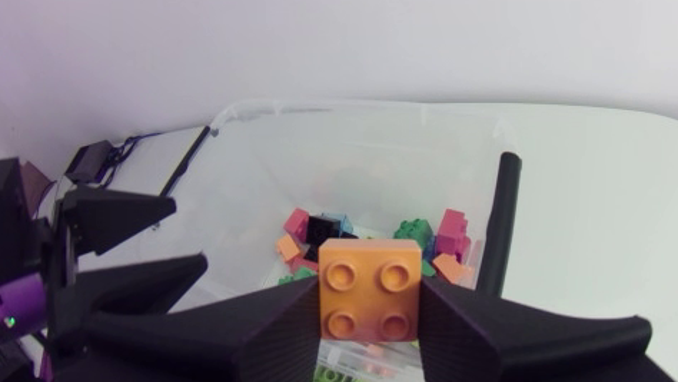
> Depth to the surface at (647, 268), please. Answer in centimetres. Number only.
23.6
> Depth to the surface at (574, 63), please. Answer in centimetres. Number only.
35.6
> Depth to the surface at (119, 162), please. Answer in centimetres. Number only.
74.1
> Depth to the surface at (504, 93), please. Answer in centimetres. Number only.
44.5
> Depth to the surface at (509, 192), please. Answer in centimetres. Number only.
16.7
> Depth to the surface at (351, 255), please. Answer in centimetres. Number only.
9.5
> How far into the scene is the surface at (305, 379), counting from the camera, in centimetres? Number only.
7.7
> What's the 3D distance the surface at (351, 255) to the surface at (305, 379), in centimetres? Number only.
3.9
